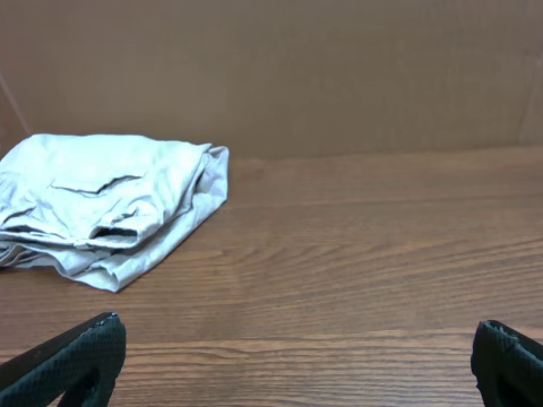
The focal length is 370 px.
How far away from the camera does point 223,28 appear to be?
20.37 inches

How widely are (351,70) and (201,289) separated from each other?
1.252 ft

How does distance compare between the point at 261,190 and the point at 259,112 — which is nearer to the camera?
the point at 261,190

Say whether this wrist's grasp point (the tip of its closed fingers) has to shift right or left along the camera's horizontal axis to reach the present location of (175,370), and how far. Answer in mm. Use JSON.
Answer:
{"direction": "left", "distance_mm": 79}

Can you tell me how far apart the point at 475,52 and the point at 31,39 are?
0.64 metres

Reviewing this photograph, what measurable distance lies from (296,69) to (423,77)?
0.19 metres

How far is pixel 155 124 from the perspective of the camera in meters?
0.60

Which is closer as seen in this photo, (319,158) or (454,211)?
(454,211)

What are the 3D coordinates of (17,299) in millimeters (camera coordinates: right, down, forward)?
(-242, 92, 369)

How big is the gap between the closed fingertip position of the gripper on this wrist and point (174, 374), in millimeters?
222

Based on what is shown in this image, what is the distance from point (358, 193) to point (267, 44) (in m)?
0.25

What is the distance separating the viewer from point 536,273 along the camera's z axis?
1.085ft

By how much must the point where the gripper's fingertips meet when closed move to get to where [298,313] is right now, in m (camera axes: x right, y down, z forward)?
(0.017, 0.062, 0.224)

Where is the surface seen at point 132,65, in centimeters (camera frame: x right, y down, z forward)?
(-20.1, -20.2, 55.1)

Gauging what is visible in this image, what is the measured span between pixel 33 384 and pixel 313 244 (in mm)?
347

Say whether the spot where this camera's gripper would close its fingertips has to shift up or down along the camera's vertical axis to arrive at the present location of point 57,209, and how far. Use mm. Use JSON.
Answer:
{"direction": "up", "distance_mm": 27}

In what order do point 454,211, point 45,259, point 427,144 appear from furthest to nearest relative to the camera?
1. point 427,144
2. point 454,211
3. point 45,259

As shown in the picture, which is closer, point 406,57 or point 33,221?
point 33,221

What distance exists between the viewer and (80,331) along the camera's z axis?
3.25 inches

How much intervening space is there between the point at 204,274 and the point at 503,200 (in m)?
0.38

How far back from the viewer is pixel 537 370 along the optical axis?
2.61 inches

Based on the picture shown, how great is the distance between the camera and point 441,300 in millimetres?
315

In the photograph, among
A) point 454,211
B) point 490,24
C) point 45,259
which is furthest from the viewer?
point 490,24

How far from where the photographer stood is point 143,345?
1.005 feet

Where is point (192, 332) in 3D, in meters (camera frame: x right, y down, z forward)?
(-0.065, 0.108, 0.312)

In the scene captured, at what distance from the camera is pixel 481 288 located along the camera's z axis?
0.32m

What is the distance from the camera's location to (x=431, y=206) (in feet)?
1.47
